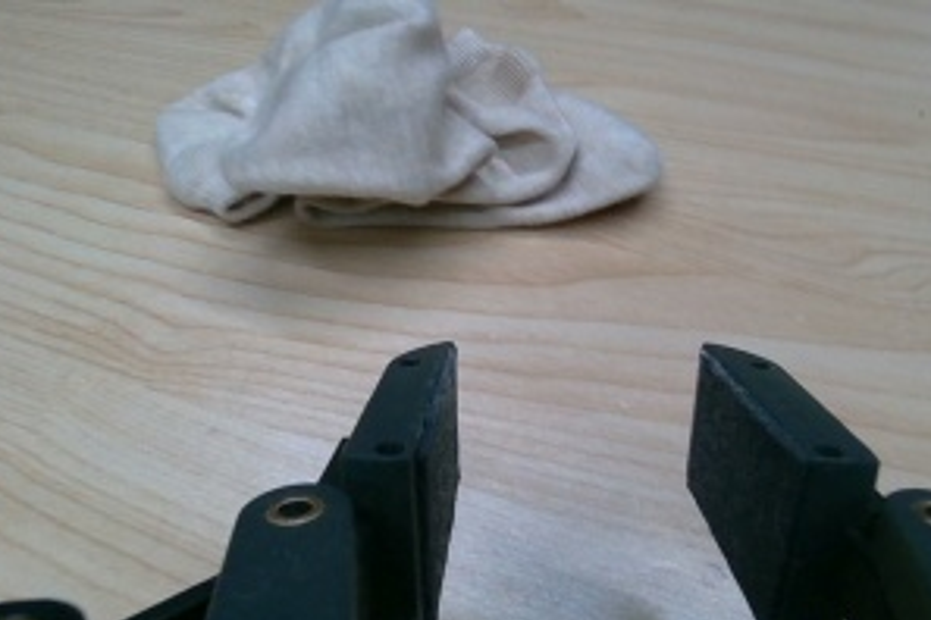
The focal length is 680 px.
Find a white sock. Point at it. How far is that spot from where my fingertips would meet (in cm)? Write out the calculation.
Where the fingertips would meet: pixel (573, 415), depth ~ 11.2 cm
White sock: pixel (383, 123), depth ~ 16.0 cm
Forward = object depth - fingertip depth = 16.0 - 11.2 = 4.8 cm
Right of the fingertips ~ -4.1 cm
Down from the fingertips ~ -6.6 cm
Distance = sqrt(forward**2 + right**2 + down**2) = sqrt(4.8**2 + (-4.1)**2 + (-6.6)**2) = 9.1 cm
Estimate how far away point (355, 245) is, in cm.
18.5
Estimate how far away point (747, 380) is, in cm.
8.9
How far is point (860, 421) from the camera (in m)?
0.150
